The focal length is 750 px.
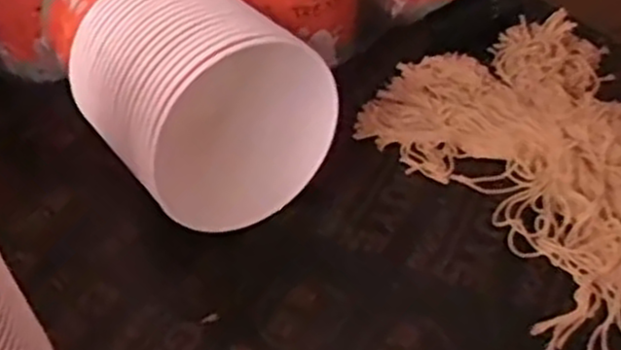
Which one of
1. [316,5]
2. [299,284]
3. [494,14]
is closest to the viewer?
[299,284]

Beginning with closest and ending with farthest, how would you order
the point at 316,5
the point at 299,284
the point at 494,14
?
the point at 299,284 < the point at 316,5 < the point at 494,14

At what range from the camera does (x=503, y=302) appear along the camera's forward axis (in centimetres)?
54.8

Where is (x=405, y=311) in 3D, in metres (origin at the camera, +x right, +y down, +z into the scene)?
(0.068, 0.097, 0.546)

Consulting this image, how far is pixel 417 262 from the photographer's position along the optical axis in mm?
581

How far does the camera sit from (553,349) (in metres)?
0.511

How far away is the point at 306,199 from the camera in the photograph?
643 mm

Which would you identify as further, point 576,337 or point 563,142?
point 563,142

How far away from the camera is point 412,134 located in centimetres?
67.3

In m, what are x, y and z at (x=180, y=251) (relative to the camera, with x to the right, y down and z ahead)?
(-0.104, 0.061, 0.608)

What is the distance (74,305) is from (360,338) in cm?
22.1

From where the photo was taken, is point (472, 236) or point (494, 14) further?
point (494, 14)

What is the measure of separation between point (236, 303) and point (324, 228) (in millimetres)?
96

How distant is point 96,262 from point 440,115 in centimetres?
31.8

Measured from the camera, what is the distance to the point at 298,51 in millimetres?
554

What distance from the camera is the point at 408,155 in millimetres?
666

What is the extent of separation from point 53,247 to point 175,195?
0.471ft

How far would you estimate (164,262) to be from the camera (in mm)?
601

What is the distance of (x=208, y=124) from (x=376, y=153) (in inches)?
7.05

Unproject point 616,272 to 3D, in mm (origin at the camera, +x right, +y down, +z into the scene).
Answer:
(218, 69, 543)

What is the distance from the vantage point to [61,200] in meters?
0.675

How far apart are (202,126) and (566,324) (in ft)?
0.952
